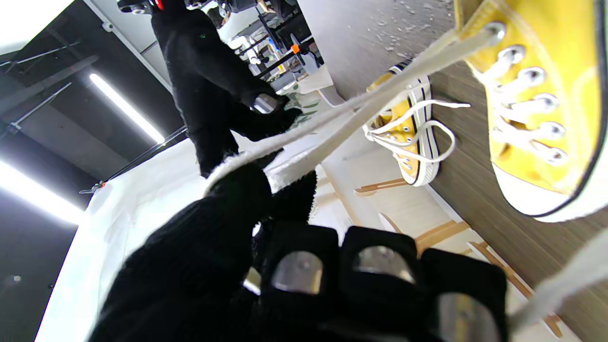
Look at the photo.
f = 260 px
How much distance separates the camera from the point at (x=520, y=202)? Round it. Approximately 19 cm
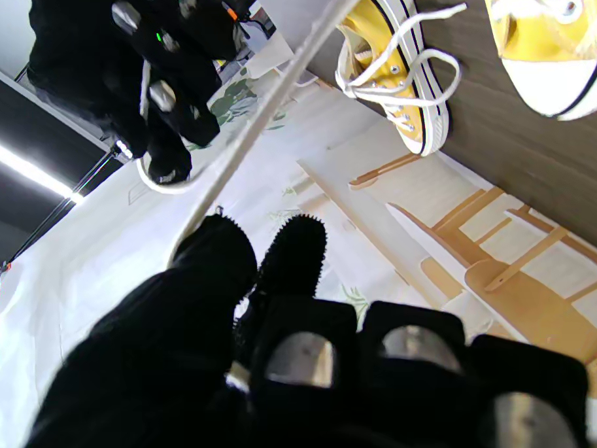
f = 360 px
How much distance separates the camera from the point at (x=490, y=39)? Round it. Approximately 29 cm
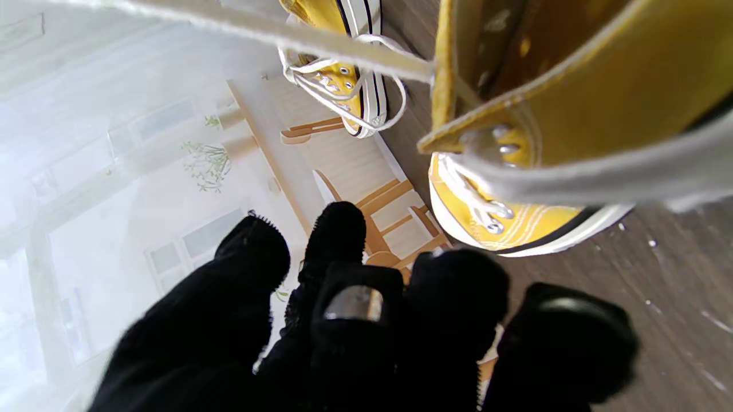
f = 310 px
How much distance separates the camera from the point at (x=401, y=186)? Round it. Approximately 44 cm
